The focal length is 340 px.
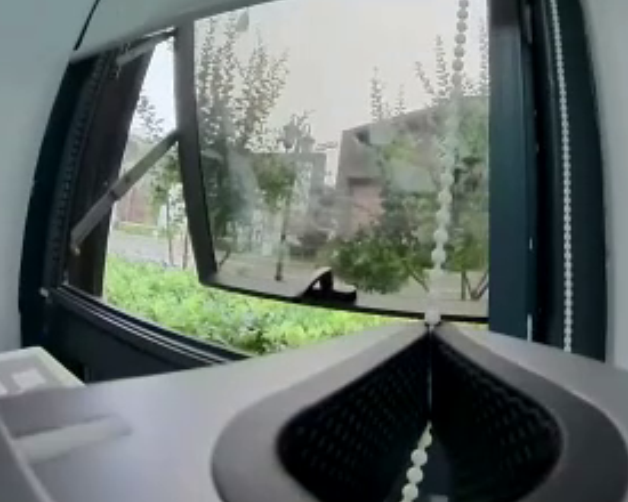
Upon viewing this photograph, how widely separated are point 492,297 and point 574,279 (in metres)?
0.070

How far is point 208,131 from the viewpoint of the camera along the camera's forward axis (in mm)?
732

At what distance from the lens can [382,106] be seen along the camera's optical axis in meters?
0.539

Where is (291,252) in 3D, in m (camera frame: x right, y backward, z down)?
(-0.046, -0.730, 0.002)

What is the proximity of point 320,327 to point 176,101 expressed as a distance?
57.3cm

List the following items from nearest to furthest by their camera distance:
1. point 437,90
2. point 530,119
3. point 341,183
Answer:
1. point 530,119
2. point 437,90
3. point 341,183

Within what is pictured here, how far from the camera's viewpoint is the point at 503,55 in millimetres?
241

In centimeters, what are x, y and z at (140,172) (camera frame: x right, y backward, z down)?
(-34.9, -69.2, -14.0)

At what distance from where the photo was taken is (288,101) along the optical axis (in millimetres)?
620

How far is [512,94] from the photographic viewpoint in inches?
9.39

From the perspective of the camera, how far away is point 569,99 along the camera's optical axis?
7.37 inches

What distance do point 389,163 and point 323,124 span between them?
0.142 m

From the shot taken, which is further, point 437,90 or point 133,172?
point 133,172

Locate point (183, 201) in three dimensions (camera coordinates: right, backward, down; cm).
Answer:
(-30.1, -82.4, -10.3)

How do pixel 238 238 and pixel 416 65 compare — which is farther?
pixel 238 238

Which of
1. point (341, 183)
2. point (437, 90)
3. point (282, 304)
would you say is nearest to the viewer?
point (437, 90)

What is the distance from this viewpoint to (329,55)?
553 mm

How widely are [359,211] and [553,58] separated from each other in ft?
1.475

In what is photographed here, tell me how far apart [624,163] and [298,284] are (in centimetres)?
64.5

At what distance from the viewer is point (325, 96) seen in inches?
22.93

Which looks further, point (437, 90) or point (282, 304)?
point (282, 304)

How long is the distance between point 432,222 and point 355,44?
33.9cm

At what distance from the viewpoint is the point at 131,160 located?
0.686 metres
